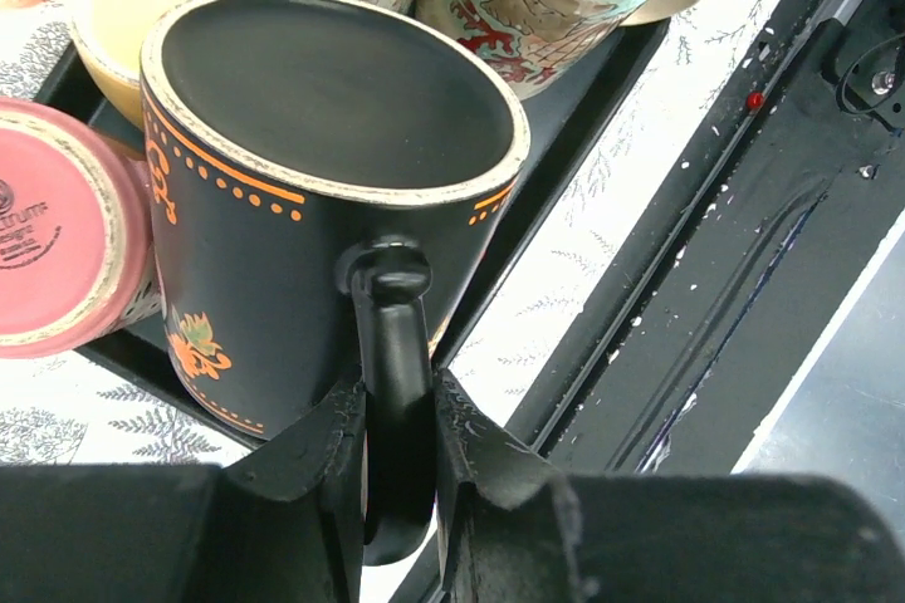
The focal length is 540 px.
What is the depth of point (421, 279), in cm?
12.1
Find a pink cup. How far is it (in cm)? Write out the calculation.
Position in the image: (15, 258)
Opposite edges: (16, 101), (16, 357)
Apparent span = 357 - 101 = 256 px
True span ~ 8.3 cm
Depth = focal length * true span / apparent span = 540 * 8.3 / 256 = 17.5 cm
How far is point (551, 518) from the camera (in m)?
0.04
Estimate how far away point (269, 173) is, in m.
0.11
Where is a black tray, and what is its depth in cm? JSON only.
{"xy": [571, 112], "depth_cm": 31.2}
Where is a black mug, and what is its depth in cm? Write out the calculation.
Position in the image: (337, 131)
Opposite edges: (150, 162), (469, 276)
Apparent span = sqrt((469 - 150)**2 + (276 - 162)**2) = 339 px
True span ~ 8.3 cm
Depth = focal length * true span / apparent span = 540 * 8.3 / 339 = 13.2 cm
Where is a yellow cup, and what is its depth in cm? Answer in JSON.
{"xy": [111, 24], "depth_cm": 18.0}
